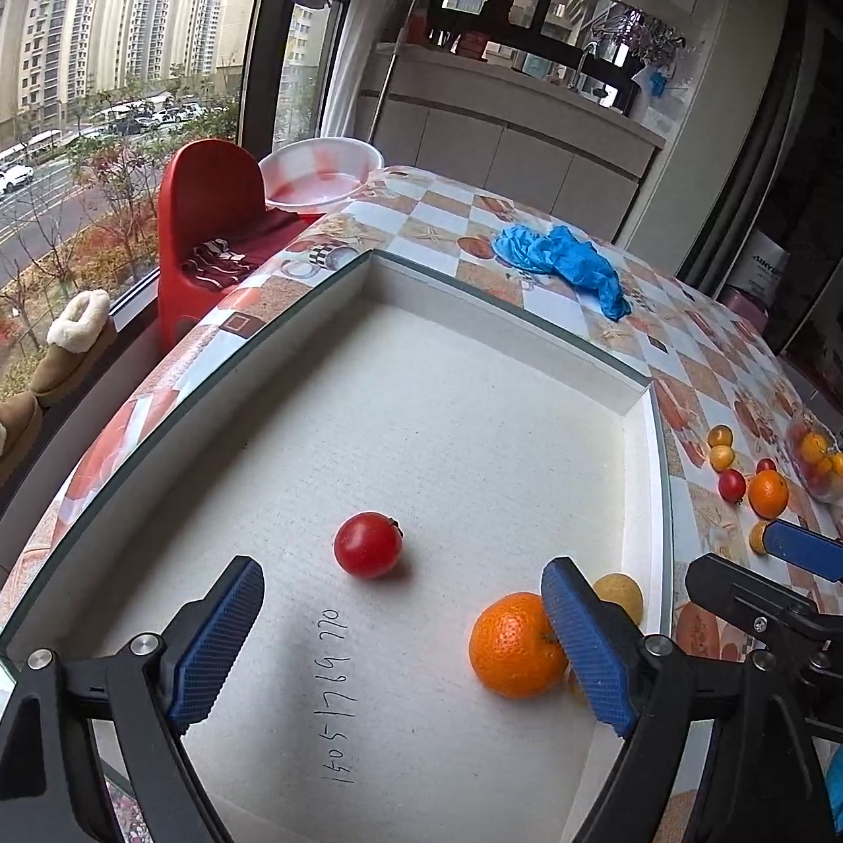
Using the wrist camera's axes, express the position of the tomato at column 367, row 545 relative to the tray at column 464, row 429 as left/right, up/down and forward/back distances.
44 mm to the left, 43 mm down, 75 mm back
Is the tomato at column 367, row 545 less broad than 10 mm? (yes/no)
No
